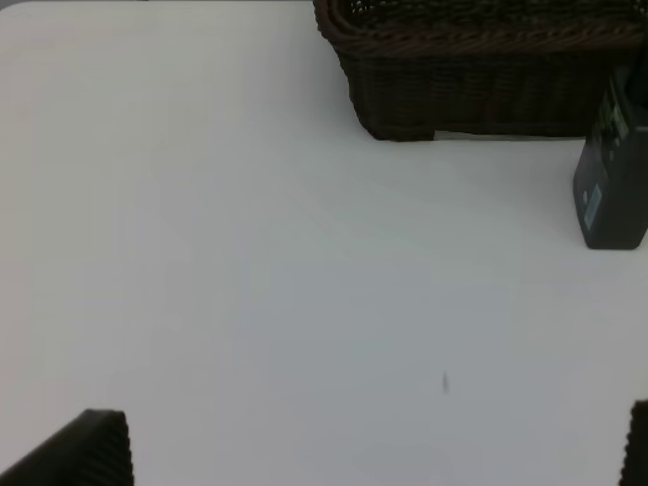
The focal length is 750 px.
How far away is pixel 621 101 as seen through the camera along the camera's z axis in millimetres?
415

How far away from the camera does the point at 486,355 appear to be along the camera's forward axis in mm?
423

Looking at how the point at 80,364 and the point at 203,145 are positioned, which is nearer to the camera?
the point at 80,364

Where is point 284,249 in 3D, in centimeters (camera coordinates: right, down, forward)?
(-2.5, 0.4, 47.4)

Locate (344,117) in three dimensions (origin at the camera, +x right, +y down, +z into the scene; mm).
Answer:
(15, -92, 554)

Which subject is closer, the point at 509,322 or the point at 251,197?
the point at 509,322

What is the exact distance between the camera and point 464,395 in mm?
407

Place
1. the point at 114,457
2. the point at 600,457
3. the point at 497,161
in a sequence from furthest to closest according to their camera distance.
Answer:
the point at 497,161 > the point at 600,457 > the point at 114,457

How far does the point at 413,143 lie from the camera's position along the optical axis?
53.5cm

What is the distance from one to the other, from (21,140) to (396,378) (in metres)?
0.314

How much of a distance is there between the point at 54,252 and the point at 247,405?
0.164 metres

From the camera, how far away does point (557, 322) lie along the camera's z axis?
1.434 feet

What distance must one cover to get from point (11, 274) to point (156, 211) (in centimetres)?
9.3

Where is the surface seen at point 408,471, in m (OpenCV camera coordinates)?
(0.042, 0.115, 0.380)

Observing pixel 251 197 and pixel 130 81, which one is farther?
pixel 130 81

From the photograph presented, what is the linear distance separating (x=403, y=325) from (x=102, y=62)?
326 millimetres

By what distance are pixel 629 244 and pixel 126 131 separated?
0.349m

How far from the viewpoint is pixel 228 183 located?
51.2cm

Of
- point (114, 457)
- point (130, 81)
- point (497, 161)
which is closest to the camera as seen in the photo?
point (114, 457)

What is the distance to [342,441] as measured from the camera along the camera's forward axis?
391 mm

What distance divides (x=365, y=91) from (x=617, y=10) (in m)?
0.258

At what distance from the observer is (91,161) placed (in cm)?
52.6

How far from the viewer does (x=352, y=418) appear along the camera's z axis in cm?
39.9
